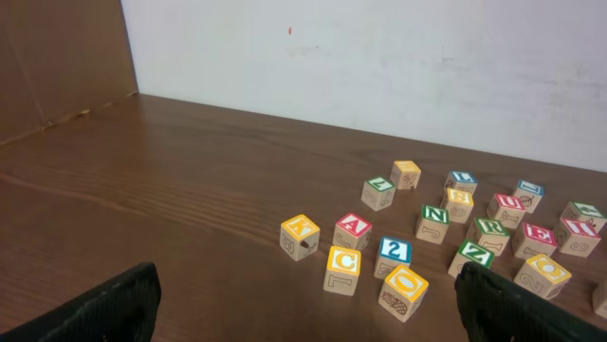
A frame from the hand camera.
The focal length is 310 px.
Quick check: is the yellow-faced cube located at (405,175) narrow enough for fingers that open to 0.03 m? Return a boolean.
false
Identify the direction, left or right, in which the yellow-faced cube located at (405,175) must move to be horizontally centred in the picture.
left
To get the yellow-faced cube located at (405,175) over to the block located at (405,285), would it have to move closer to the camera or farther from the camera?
closer
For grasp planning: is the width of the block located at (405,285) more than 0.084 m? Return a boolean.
false
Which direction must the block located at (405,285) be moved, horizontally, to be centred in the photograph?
left
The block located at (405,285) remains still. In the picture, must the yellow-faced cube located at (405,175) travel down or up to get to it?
down
